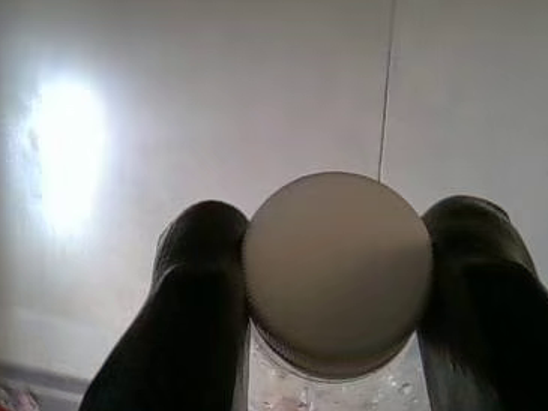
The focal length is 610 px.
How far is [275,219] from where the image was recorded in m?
0.088

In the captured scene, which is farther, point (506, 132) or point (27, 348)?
point (27, 348)

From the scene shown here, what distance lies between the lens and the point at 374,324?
0.080 m

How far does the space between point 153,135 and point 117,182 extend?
0.265 feet

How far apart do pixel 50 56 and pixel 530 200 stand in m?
0.616

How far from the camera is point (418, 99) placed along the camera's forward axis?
62.0cm

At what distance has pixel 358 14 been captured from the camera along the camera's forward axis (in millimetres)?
628

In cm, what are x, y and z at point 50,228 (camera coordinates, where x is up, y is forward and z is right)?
(-3.2, 83.7, -30.4)

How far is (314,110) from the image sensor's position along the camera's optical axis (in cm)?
66.8

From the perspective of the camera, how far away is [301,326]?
0.265ft

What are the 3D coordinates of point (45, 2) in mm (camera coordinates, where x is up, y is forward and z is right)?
(266, 806, -299)

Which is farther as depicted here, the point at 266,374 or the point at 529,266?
the point at 266,374

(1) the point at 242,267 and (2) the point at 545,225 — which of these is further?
(2) the point at 545,225

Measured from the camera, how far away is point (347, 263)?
0.275 ft

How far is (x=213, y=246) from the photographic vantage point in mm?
84

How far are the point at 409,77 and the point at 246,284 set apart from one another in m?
0.573

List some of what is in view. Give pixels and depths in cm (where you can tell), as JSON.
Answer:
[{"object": "clear bottle", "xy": [337, 392]}, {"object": "round grey cap", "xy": [337, 269], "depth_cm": 8.4}]

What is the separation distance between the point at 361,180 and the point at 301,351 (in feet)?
0.087
